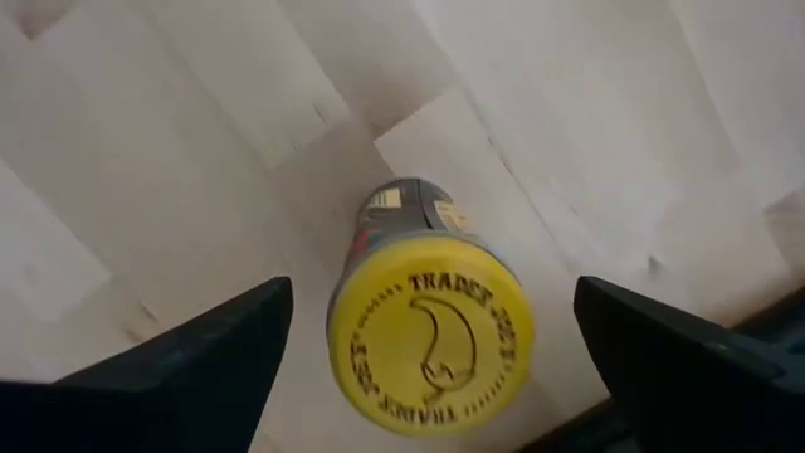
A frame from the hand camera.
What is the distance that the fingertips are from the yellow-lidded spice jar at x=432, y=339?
about 0.8 in
